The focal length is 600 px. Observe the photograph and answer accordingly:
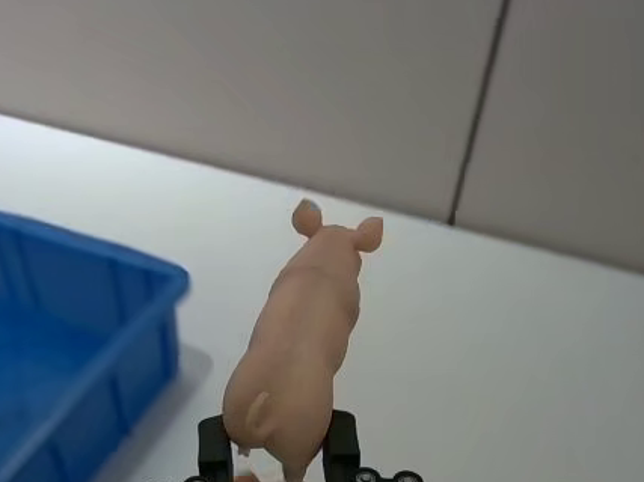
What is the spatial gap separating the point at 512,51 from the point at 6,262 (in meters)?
0.38

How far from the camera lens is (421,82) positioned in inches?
19.14

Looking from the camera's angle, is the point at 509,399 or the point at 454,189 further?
the point at 454,189

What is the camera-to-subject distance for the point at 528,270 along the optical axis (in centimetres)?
48.3

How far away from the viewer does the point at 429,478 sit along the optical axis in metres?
0.32

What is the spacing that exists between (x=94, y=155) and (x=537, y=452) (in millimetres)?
479

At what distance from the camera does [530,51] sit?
44.8 centimetres

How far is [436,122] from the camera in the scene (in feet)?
1.64

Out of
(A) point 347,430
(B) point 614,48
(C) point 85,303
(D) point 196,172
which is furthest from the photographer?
(D) point 196,172

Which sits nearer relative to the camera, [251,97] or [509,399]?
[509,399]

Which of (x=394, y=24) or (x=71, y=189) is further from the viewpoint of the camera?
(x=71, y=189)

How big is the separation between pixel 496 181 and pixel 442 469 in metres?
0.26

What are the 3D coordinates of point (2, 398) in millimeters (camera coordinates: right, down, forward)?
(-190, 93, 329)

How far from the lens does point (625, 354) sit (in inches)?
16.29

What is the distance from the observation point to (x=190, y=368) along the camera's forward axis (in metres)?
0.37

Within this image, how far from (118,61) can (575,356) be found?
47.8 centimetres

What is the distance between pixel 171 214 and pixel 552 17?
0.33m

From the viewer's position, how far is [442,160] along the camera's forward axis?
51.3 centimetres

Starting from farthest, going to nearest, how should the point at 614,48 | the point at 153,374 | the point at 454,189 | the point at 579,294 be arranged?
1. the point at 454,189
2. the point at 579,294
3. the point at 614,48
4. the point at 153,374

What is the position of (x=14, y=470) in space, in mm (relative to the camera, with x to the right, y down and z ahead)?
(-123, 92, 220)

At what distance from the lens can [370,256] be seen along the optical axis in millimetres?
483

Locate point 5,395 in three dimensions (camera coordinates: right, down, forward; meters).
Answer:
(-0.189, 0.092, 0.331)

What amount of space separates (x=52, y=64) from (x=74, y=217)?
208 mm
